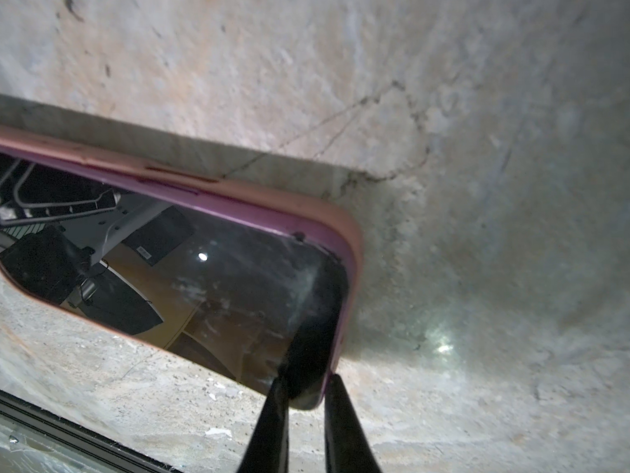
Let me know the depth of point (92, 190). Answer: ~74 millimetres
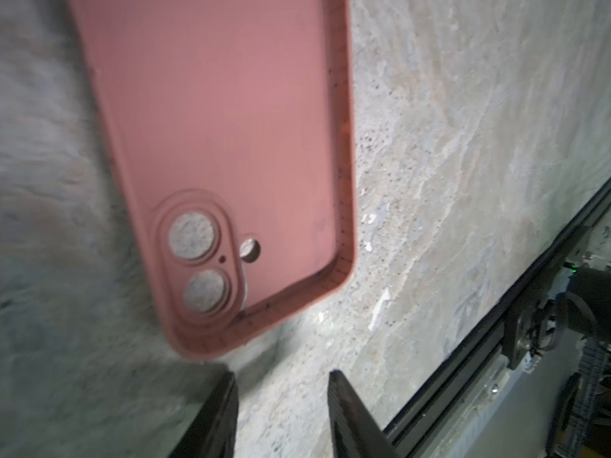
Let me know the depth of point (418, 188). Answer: ~141 millimetres
